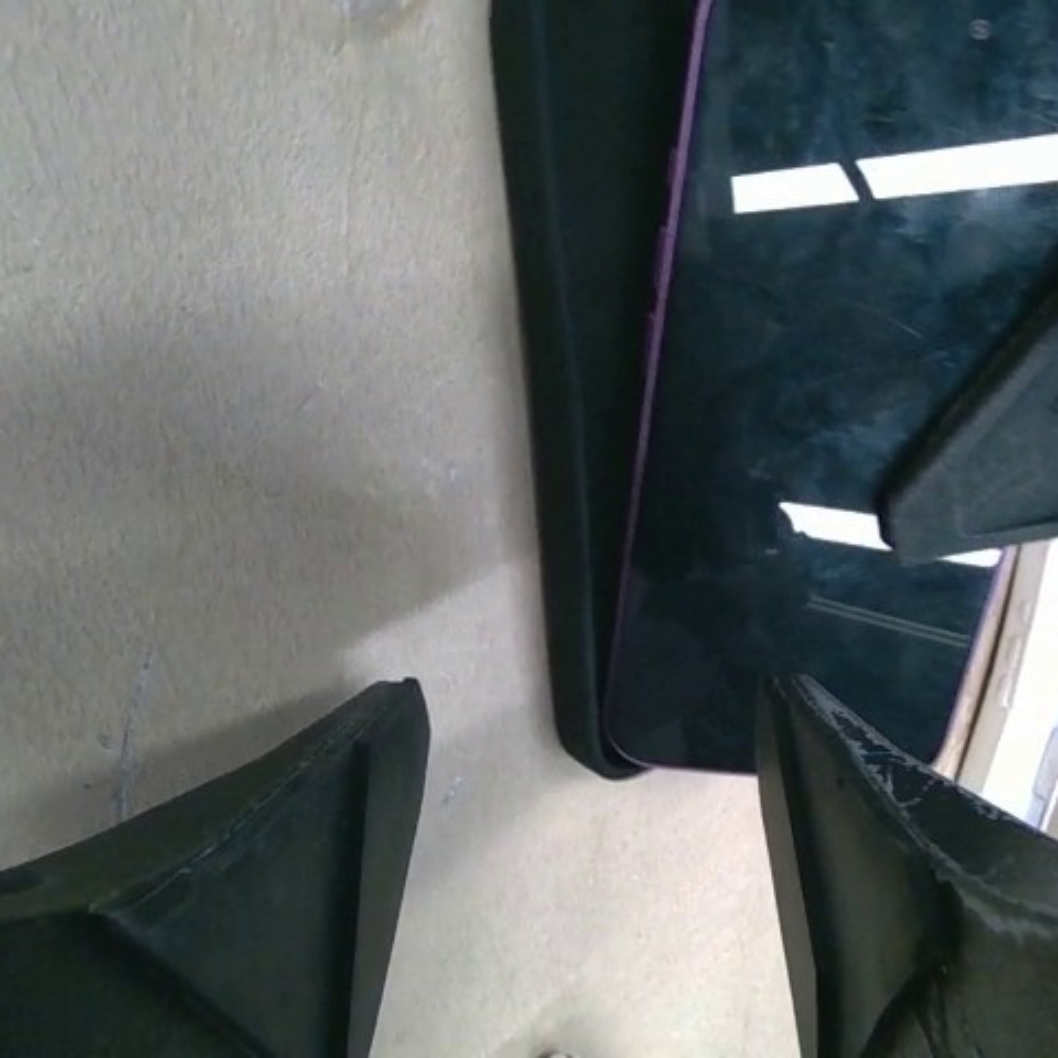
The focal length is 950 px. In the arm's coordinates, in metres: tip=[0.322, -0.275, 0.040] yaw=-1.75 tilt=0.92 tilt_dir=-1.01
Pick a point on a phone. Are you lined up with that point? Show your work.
Phone: pixel (900, 137)
Going straight down, the gripper lands at: (477, 643)
Error right in the image ≈ 0.047 m
Error up in the image ≈ 0.085 m
Image right, in the arm's axes = (cos(yaw), sin(yaw)) = (cos(-1.75), sin(-1.75)) = (-0.178, -0.984)
Image up, in the arm's axes = (-sin(yaw), cos(yaw)) = (0.984, -0.178)
Move = error right * image right + error up * image up = 0.047 * (-0.178, -0.984) + 0.085 * (0.984, -0.178) = (0.075, -0.061) m
New position = tip + move = (0.322, -0.275) + (0.075, -0.061) = (0.397, -0.336) m
Length of the move = sqrt(0.075^2 + (-0.061)^2) = 0.097 m
Lined up (within 0.02 m)? 0.097 >= 0.02, so no
